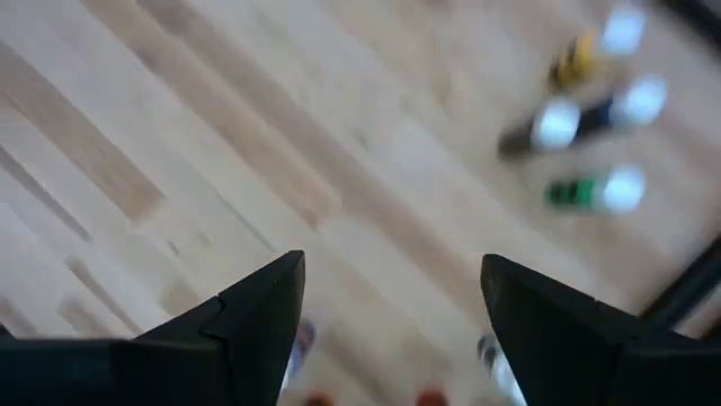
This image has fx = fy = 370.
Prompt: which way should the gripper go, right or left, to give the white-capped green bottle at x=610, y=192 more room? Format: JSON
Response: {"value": "left"}

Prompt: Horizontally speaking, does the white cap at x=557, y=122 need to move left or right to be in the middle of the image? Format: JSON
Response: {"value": "left"}

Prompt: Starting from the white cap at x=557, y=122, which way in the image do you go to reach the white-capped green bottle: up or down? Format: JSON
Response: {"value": "down"}

